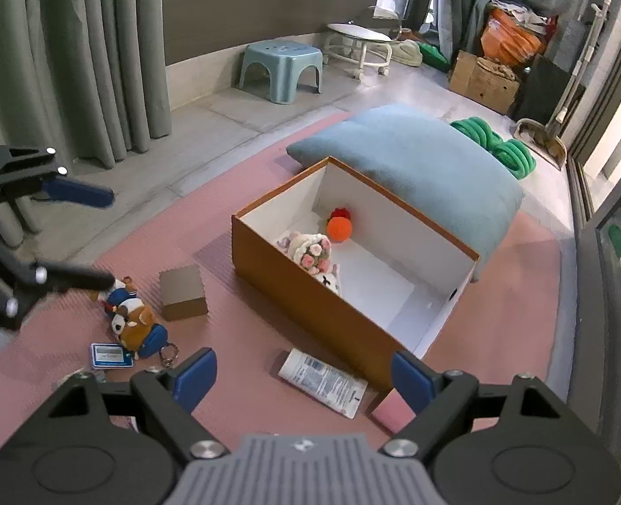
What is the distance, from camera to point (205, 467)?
0.154 feet

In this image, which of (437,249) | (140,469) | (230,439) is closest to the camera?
(140,469)

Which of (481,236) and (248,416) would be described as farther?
(481,236)

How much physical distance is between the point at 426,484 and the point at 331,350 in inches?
15.14

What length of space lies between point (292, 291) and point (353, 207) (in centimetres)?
19.8

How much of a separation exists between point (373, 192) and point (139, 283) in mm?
379

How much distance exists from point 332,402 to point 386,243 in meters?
0.272

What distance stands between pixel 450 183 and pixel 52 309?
0.679m

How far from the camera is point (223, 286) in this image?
17.97 inches

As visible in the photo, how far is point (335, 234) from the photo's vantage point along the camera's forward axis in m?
0.524

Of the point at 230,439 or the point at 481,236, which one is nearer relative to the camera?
the point at 230,439

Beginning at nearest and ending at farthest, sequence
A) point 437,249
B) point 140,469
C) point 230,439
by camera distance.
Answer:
point 140,469
point 230,439
point 437,249

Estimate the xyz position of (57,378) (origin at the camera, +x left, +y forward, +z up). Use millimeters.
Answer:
(340, 314, -156)

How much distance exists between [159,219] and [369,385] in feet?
1.391

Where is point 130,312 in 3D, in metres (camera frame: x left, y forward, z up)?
(0.225, 0.358, -0.070)

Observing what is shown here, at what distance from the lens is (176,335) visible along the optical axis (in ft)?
1.299

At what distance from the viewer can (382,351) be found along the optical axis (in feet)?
1.148

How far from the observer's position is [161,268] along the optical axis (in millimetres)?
456

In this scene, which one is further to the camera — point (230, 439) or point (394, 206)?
point (394, 206)

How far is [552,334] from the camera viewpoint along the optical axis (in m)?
0.490

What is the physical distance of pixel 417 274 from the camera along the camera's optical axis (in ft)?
1.700

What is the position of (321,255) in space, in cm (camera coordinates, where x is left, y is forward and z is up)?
(-1.5, 45.3, -0.4)

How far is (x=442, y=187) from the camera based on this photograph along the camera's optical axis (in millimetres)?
517
